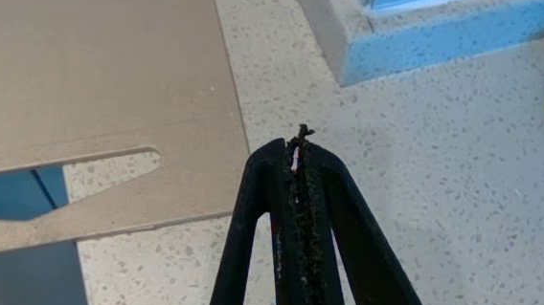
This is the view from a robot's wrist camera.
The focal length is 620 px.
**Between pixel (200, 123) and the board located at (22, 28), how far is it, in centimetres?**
Roughly 14.0 cm

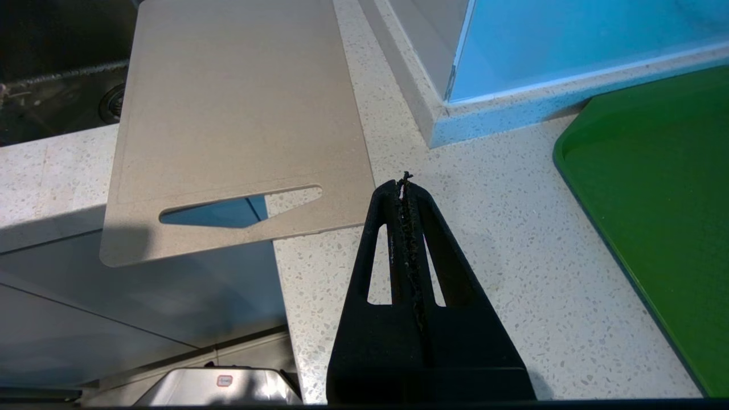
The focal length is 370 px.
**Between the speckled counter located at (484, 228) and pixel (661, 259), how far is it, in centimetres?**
Roughly 16.3 cm

